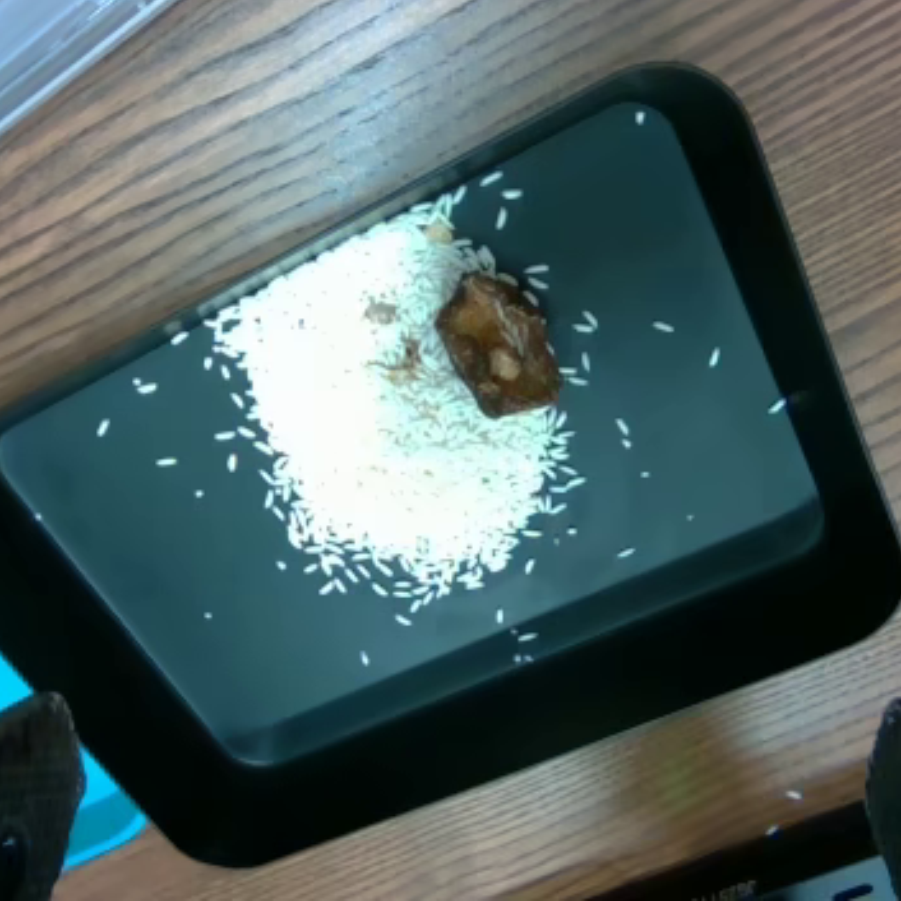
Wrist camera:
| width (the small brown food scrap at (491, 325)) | 2.9 centimeters |
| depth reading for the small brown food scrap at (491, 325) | 24.1 centimeters |
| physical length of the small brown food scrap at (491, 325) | 4.3 centimeters |
